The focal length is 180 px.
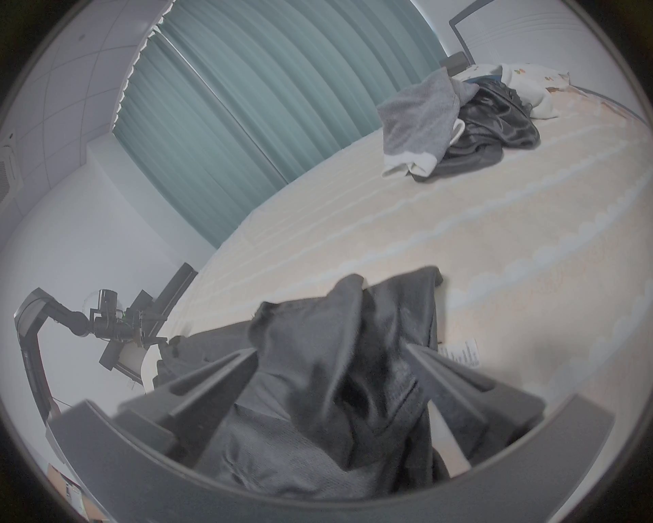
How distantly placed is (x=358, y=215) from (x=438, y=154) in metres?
0.146

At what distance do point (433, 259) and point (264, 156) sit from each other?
5.724ft

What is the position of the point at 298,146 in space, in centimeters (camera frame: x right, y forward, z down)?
(-23.6, 134.7, -98.5)

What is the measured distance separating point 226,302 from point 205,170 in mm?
1973

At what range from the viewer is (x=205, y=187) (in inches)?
67.71

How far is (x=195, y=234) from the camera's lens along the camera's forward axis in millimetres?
2120

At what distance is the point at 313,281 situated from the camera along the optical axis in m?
0.223

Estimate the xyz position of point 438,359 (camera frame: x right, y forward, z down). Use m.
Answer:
(0.053, 0.068, 0.046)

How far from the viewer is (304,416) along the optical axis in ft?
0.314

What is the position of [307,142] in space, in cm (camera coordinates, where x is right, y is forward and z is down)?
(-15.4, 131.4, -100.0)

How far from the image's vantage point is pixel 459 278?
11.3 centimetres

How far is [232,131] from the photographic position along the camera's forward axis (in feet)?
4.222

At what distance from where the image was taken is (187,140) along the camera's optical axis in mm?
1333

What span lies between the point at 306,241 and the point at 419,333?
251 mm

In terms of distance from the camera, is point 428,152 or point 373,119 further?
point 373,119

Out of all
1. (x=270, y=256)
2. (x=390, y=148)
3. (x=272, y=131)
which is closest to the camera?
(x=390, y=148)

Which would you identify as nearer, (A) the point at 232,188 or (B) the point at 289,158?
(B) the point at 289,158

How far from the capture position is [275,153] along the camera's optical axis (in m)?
1.407

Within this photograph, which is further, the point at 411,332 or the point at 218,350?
the point at 218,350

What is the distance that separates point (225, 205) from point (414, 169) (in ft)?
7.148

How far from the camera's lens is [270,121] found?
1219 mm

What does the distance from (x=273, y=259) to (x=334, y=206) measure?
0.553 feet

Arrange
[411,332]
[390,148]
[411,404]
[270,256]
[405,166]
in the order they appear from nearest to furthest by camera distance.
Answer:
[411,404]
[411,332]
[405,166]
[390,148]
[270,256]
